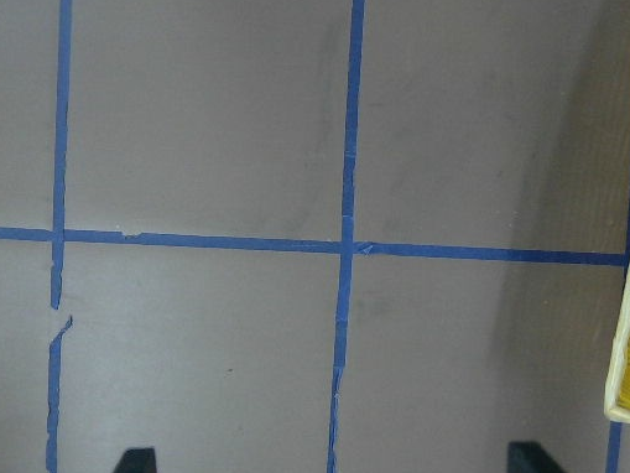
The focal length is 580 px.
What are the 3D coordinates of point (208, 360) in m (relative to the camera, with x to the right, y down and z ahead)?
(-0.091, 0.106, 0.485)

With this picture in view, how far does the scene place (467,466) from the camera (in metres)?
0.494

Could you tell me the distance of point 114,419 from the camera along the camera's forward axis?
484 mm

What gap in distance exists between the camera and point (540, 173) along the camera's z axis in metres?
0.488

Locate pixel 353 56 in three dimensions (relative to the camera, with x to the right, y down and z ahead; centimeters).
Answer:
(3.1, -14.8, 48.0)

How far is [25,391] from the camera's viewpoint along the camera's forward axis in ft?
1.578

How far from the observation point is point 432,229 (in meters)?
0.487

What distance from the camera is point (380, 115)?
0.482 metres

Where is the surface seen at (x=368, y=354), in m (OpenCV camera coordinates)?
(0.045, 0.100, 0.488)

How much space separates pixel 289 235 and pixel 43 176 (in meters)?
0.213

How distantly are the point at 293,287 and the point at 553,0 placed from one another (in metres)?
0.317

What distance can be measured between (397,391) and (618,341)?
0.176 metres

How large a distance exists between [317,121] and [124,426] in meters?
0.308

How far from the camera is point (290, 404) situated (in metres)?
0.488

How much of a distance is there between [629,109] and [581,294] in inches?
6.17

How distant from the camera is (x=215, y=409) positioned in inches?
19.14

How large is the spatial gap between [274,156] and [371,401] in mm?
224

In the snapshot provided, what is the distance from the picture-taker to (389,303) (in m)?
0.488
